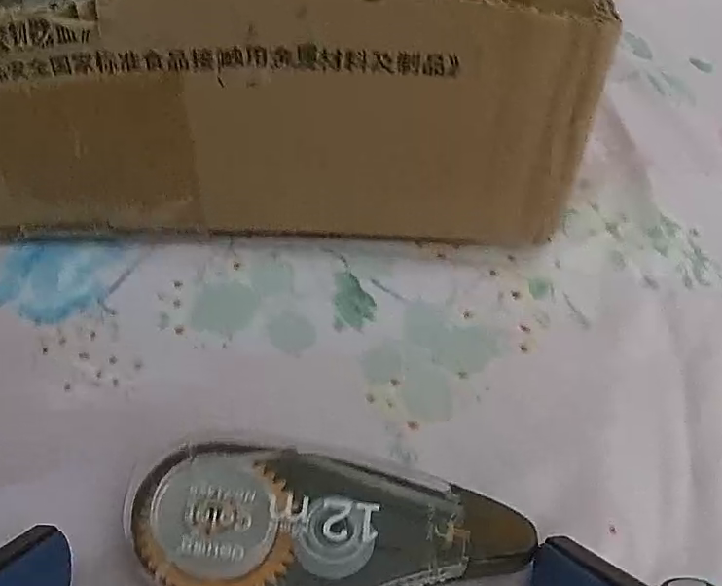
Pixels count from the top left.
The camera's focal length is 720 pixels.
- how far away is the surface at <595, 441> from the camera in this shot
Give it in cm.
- Its depth is about 17.0 cm.
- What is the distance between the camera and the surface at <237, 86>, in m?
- Roughly 0.158 m.
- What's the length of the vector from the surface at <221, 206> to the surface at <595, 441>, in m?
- The distance is about 0.112 m.
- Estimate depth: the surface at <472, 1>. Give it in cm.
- 14.2 cm.
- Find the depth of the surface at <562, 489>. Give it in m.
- It's about 0.162 m away.
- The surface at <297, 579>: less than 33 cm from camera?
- yes
